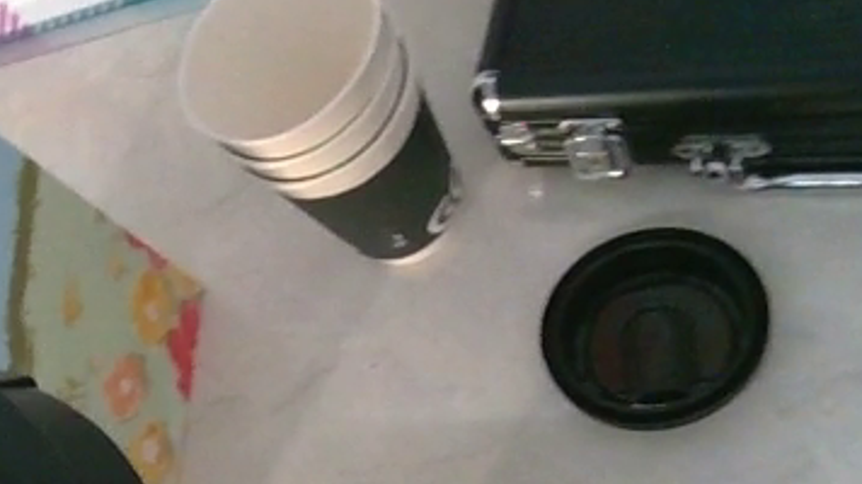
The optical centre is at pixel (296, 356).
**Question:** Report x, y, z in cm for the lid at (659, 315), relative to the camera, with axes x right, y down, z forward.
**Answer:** (15.4, -1.7, 40.2)

